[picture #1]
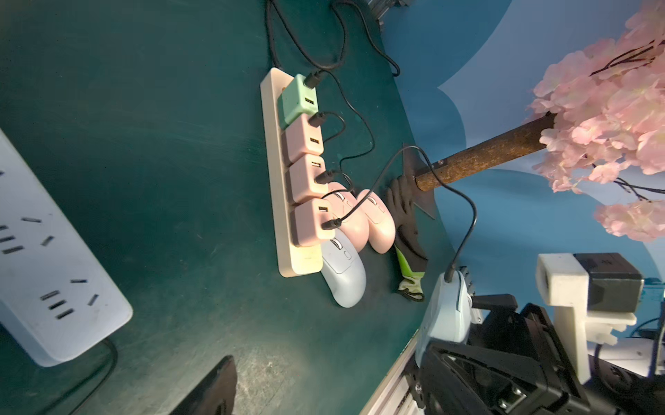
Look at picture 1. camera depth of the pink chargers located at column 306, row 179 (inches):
9.2
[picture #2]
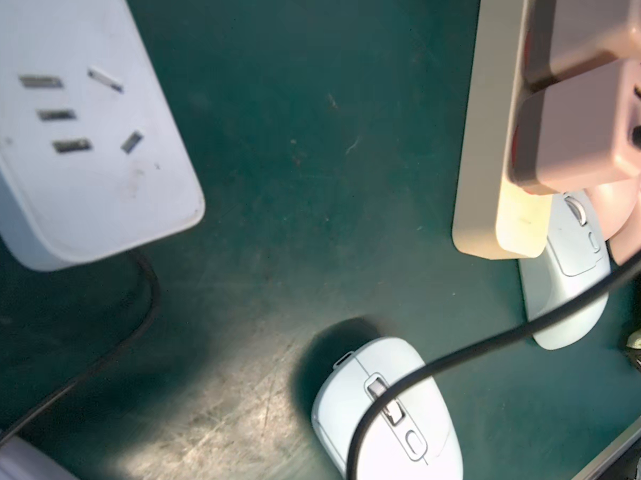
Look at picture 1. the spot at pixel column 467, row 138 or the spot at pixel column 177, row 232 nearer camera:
spot at pixel column 177, row 232
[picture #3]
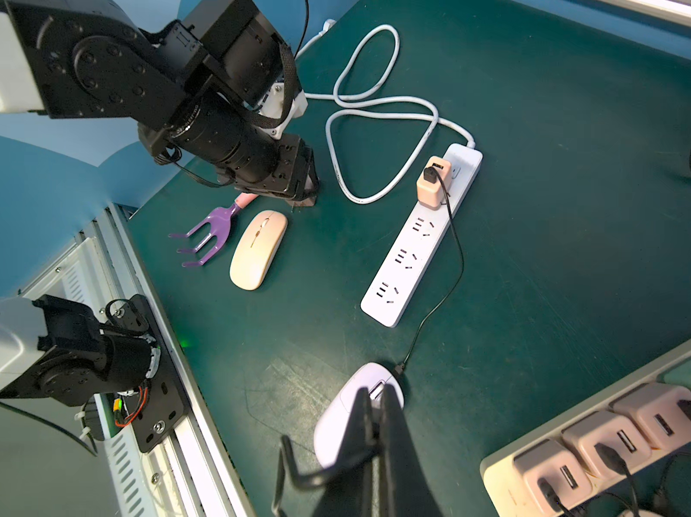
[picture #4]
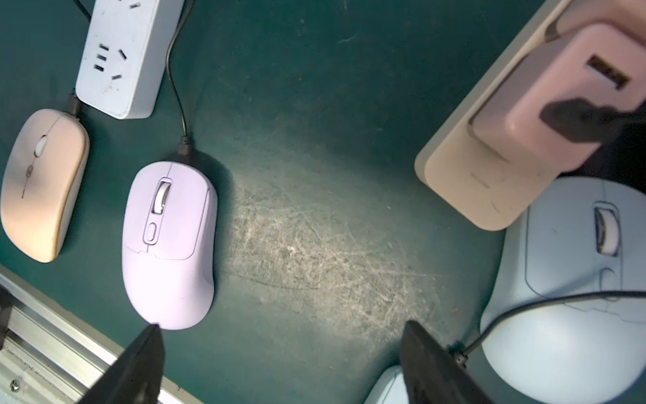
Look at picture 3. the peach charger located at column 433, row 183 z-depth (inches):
12.4
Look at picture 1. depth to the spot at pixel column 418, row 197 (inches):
21.3
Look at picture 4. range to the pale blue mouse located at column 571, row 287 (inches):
6.5
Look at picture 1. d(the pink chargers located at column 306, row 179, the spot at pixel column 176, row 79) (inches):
6.4
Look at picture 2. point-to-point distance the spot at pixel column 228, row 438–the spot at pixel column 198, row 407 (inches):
0.7
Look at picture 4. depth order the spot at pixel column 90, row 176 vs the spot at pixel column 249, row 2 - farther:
spot at pixel column 90, row 176
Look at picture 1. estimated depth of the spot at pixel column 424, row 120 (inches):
24.2
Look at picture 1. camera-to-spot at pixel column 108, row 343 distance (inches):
6.6
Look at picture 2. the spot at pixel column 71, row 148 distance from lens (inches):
3.6
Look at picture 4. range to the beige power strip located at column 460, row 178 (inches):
6.6
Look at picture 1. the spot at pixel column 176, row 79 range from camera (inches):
9.3
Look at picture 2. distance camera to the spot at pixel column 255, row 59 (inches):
5.7
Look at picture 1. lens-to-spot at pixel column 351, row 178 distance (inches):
15.5
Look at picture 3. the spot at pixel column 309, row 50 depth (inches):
22.5
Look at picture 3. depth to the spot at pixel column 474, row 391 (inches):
11.7
